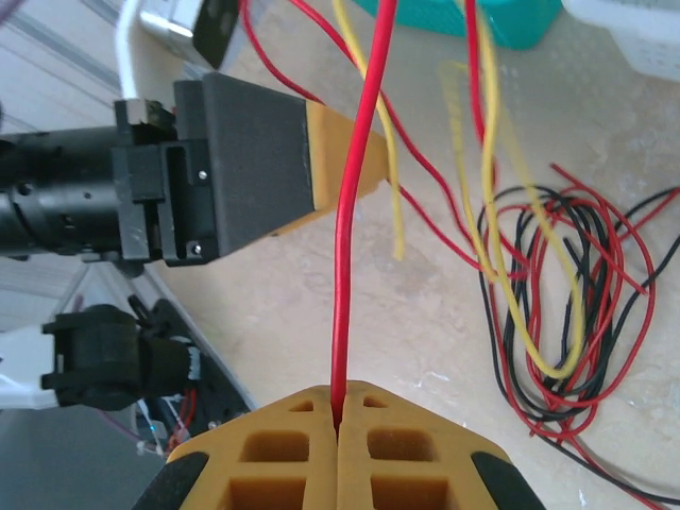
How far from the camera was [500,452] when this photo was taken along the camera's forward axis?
64mm

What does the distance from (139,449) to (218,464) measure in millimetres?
536

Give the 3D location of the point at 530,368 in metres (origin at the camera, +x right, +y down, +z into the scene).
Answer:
(0.136, 0.082, 0.294)

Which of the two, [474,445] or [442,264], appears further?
[442,264]

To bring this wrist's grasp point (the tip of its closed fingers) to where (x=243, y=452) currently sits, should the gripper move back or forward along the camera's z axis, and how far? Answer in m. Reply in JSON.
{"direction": "back", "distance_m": 0.028}

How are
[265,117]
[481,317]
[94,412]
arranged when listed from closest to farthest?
1. [265,117]
2. [481,317]
3. [94,412]

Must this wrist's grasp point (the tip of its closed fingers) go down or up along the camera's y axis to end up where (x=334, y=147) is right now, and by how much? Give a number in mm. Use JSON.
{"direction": "up", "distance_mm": 68}

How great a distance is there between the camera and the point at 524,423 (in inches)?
11.60

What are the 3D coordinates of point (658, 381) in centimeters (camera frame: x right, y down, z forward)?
(20.3, 8.2, 26.2)

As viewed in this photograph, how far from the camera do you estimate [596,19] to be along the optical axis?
0.239 m

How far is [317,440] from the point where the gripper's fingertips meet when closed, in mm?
27

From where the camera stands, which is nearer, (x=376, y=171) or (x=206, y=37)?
(x=376, y=171)

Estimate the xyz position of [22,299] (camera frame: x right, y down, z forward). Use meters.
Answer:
(-0.486, 0.072, 0.641)

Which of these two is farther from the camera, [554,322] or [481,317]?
[481,317]

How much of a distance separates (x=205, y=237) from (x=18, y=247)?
9.7 centimetres

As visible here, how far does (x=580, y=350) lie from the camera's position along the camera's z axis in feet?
0.931

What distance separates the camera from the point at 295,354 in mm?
412

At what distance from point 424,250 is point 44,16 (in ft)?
1.715

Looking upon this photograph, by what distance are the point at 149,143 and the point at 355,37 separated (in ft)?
1.303

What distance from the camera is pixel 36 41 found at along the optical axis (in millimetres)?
500

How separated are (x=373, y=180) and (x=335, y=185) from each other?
18 millimetres

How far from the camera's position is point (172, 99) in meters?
0.181

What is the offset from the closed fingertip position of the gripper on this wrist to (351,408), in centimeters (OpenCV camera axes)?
(0.2, -0.5, -1.5)

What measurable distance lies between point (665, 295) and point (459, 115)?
218mm

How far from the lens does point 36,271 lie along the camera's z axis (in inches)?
24.93

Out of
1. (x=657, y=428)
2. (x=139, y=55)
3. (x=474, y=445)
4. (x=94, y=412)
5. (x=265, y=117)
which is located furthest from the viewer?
(x=94, y=412)

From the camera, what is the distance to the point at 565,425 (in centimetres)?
27.8
